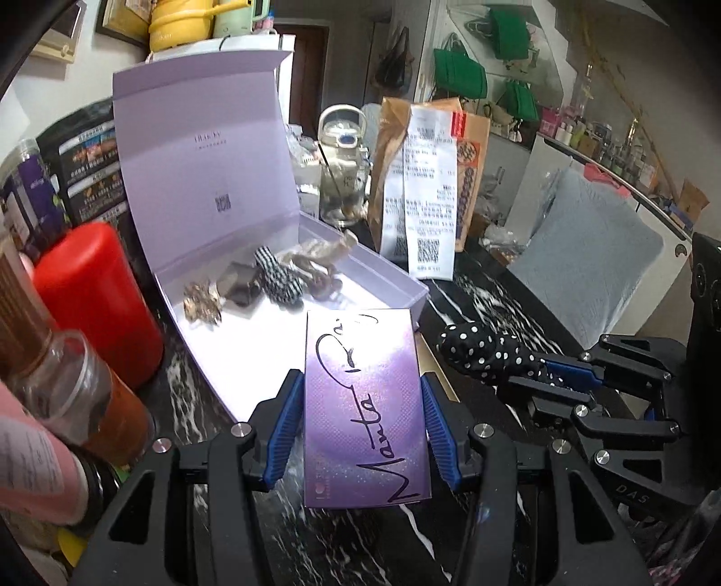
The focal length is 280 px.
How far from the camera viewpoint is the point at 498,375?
0.126 meters

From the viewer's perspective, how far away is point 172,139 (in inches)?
8.65

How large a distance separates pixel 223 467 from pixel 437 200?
1.255 ft

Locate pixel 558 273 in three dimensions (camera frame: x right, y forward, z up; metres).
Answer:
(0.641, 0.719, 0.101)

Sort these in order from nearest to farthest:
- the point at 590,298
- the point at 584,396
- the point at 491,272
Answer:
the point at 584,396 → the point at 491,272 → the point at 590,298

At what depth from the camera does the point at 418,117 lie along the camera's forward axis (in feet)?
1.017

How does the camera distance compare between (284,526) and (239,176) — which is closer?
(284,526)

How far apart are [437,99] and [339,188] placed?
1741 millimetres

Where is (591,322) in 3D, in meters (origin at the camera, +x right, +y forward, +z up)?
(0.721, 0.633, -0.056)

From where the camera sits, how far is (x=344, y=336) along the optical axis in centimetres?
12.4

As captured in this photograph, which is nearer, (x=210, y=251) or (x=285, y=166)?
(x=210, y=251)

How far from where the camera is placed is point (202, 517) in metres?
0.146

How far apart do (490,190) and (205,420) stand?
2.412 m

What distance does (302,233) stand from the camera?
1.296 feet

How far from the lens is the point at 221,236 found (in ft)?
1.001

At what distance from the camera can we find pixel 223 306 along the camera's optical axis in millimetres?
305

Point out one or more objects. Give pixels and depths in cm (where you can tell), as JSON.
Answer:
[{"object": "dark marbled table", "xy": [487, 289], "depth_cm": 39.9}, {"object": "black polka-dot scrunchie", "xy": [487, 354], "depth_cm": 12.6}, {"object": "checked black-and-white scrunchie", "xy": [277, 277], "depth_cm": 30.7}, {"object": "red canister", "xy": [95, 302]}, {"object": "open lilac gift box", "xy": [253, 334], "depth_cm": 28.4}, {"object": "small purple box", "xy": [365, 406], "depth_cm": 10.7}]

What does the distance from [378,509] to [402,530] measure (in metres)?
0.028
